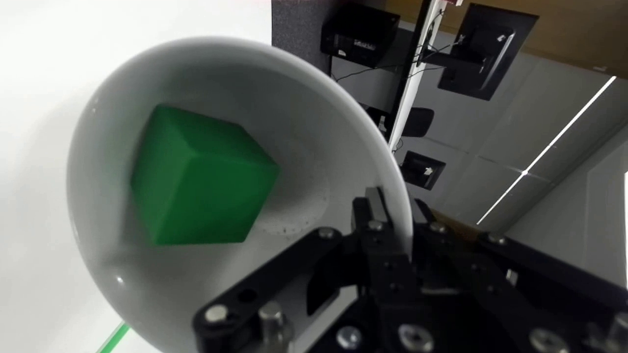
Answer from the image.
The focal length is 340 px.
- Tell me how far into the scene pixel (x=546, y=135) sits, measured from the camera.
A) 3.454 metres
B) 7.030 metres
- A)
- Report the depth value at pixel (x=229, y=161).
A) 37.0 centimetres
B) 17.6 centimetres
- B)
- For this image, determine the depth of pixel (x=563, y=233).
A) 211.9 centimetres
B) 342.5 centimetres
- B)
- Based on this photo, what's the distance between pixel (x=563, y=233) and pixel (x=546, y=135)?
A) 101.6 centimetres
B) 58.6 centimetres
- A)
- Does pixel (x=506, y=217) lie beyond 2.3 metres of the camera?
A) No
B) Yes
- B)
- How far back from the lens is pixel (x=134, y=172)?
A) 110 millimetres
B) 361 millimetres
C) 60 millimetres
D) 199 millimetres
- D)
